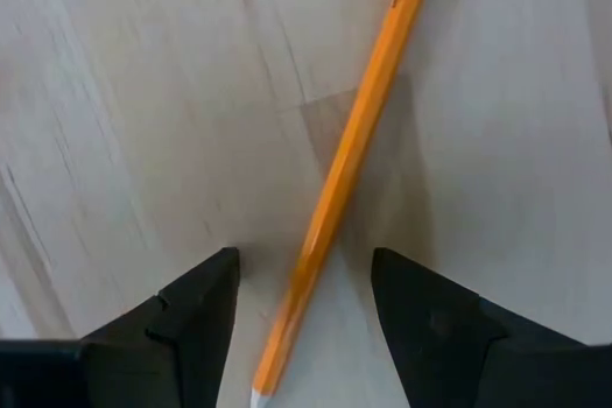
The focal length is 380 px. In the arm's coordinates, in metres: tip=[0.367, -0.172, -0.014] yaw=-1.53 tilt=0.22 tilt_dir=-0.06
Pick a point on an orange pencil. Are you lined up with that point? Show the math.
Orange pencil: at (368, 104)
Where the gripper would land: (311, 267)
Offset right in the picture ≈ 0.014 m
Offset up in the picture ≈ 0.045 m
Picture right, in the arm's axes = (cos(yaw), sin(yaw)) = (cos(-1.53), sin(-1.53)) = (0.041, -0.999)
Picture up, in the arm's axes = (-sin(yaw), cos(yaw)) = (0.999, 0.041)
Move = offset right × picture right + offset up × picture up = 0.014 × (0.041, -0.999) + 0.045 × (0.999, 0.041) = (0.046, -0.012) m
Goal = tip + move = (0.367, -0.172) + (0.046, -0.012) = (0.413, -0.184) m
Distance to move = √(0.046² + (-0.012)²) = 0.048 m
Lined up (within 0.02 m)? 0.048 ≥ 0.02, so no
